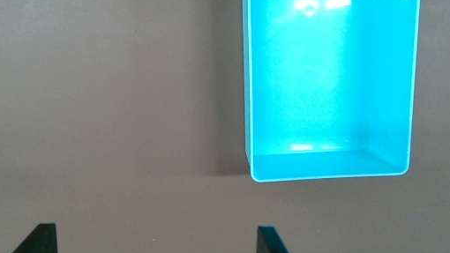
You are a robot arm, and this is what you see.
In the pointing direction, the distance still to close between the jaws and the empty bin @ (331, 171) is 35.8 centimetres.
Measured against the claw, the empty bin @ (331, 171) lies right.
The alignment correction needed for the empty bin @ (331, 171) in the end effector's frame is 24.6 centimetres to the right and 8.0 centimetres down.
